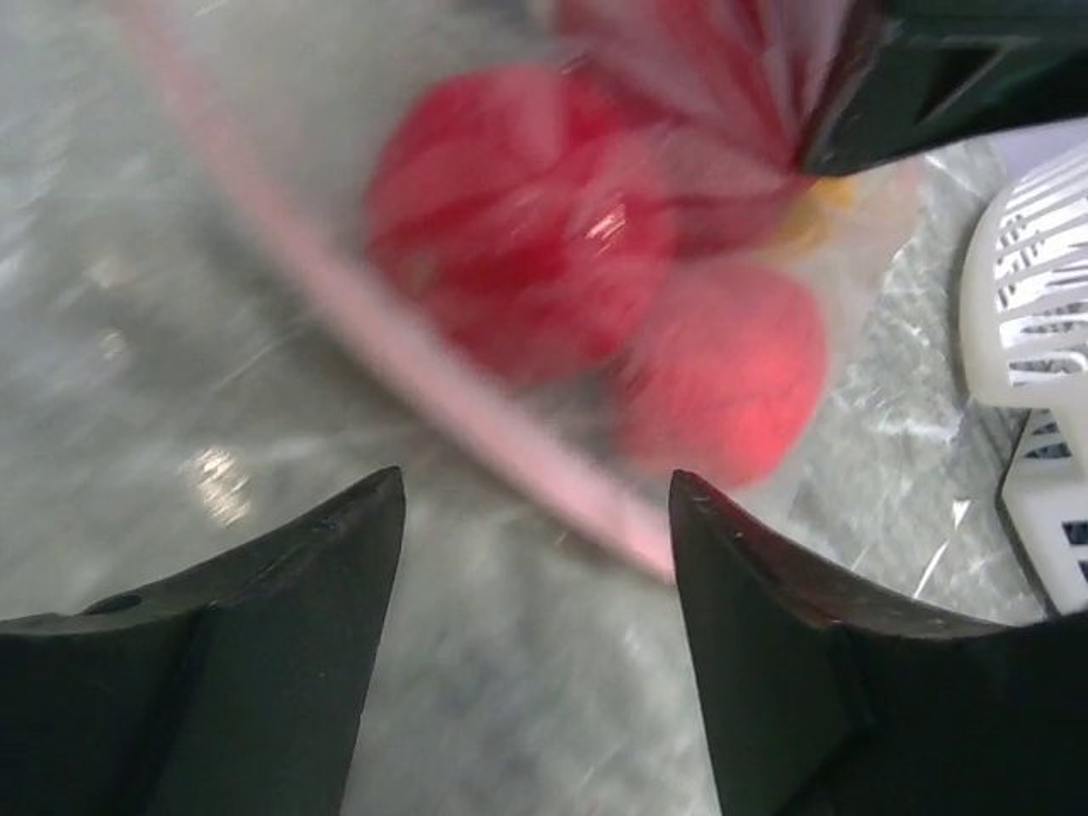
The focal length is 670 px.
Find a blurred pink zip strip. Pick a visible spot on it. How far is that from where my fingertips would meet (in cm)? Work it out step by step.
Where the fingertips would meet: at (533, 487), depth ≈ 14.9 cm
Blurred pink zip strip: at (425, 366), depth ≈ 18.5 cm
Forward = object depth - fingertip depth = 18.5 - 14.9 = 3.6 cm
Right of the fingertips ≈ -3.1 cm
Down from the fingertips ≈ -2.9 cm
Distance = sqrt(forward^2 + right^2 + down^2) = sqrt(3.6^2 + (-3.1)^2 + (-2.9)^2) = 5.6 cm
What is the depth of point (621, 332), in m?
0.155
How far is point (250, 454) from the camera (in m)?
0.154
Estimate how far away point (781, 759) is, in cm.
7.6
